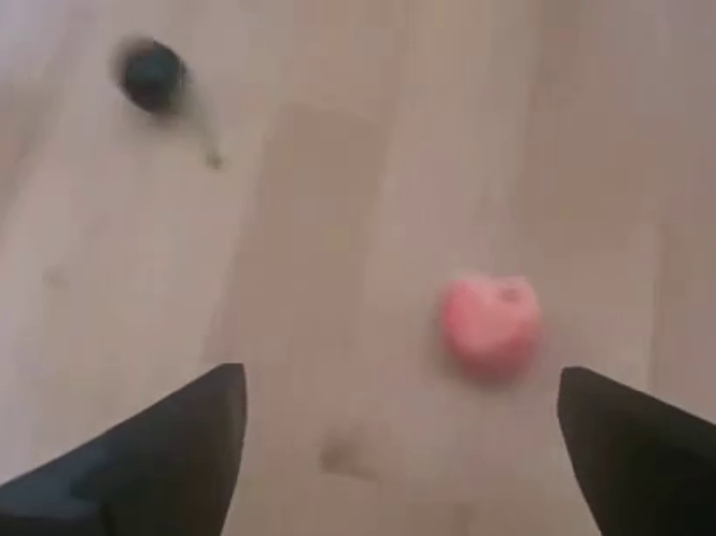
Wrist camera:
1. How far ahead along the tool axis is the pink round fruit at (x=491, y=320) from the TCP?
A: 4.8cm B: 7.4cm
A
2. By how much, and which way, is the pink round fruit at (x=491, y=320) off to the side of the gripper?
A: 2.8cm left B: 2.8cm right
B
